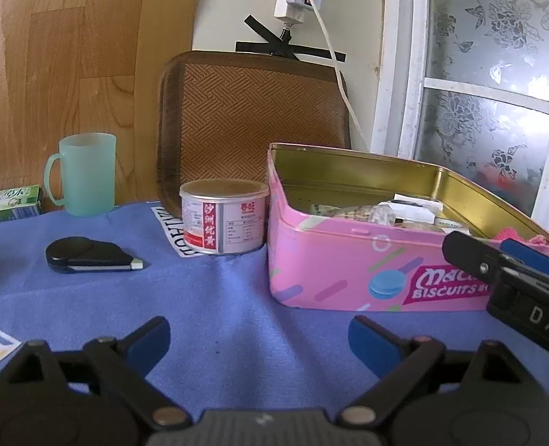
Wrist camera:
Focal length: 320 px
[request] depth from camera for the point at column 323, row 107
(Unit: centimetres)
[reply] 55.8 cm
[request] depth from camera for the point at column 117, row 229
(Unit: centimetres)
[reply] 32.1 cm
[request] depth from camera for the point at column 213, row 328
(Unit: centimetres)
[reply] 18.9 cm
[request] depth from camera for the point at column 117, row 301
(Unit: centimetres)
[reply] 20.2 cm
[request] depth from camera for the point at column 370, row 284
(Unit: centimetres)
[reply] 21.3 cm
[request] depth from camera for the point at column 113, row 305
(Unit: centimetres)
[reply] 19.8 cm
